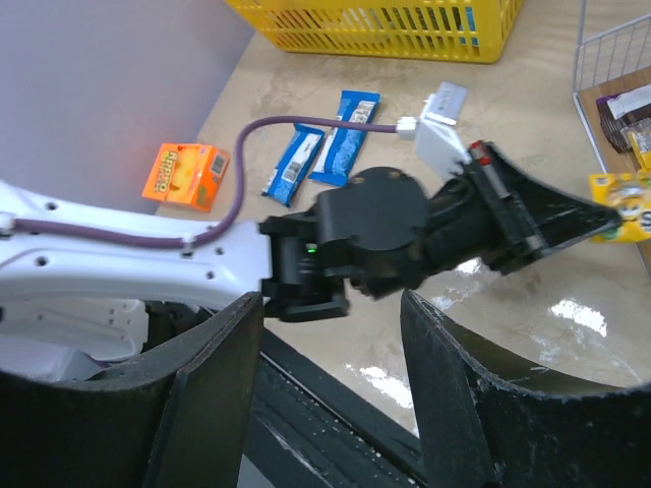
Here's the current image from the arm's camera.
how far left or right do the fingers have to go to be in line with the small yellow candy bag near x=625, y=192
0.232 m to the right
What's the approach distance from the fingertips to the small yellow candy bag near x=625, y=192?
~0.154 m
